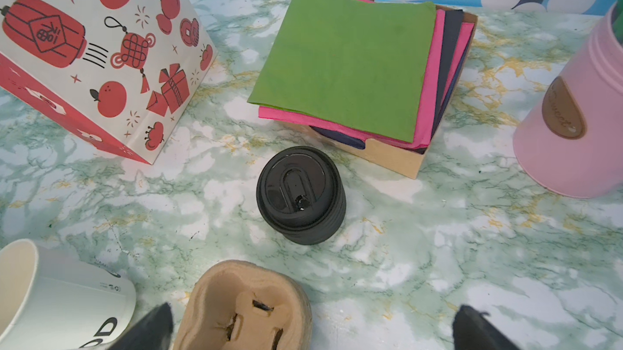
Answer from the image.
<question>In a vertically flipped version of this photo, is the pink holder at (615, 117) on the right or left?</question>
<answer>right</answer>
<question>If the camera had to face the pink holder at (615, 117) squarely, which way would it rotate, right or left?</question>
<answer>right</answer>
